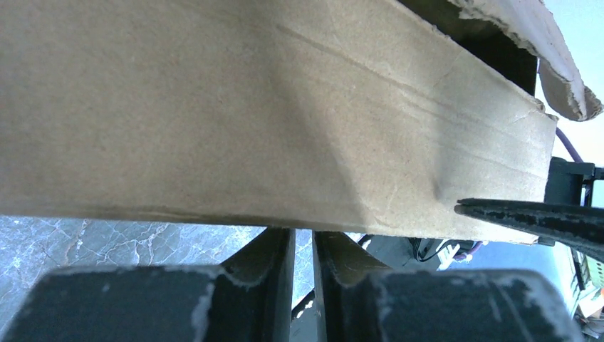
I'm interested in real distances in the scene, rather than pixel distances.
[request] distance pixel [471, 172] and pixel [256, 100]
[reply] about 8.0 cm
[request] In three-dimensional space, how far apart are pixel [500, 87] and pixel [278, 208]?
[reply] about 9.0 cm
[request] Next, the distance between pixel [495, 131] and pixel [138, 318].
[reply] about 11.8 cm
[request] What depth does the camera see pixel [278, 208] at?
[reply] about 6.4 cm
